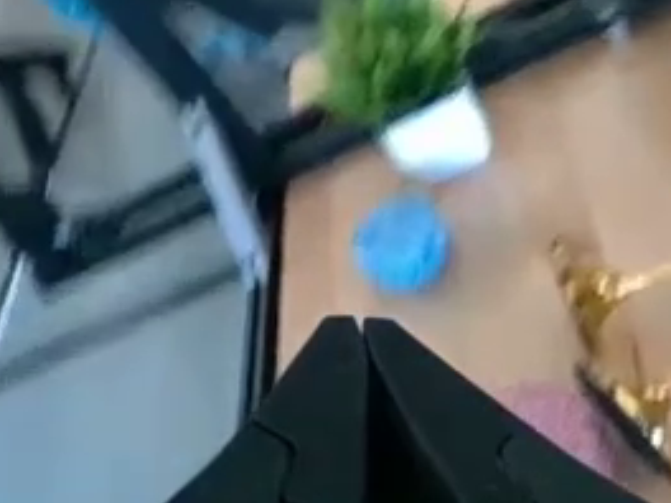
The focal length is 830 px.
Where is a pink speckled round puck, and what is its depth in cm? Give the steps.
Pixel: (550, 405)
Opposite edges: (527, 386), (613, 452)
Span in the image = √((613 − 527)² + (452 − 386)²) = 108 px
Actual span ≈ 4.9 cm
Distance = focal length × actual span / span in the image = 830 × 4.9 / 108 = 37.7 cm
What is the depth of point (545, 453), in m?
0.070
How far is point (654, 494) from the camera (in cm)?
38.4
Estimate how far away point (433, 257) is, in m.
0.538
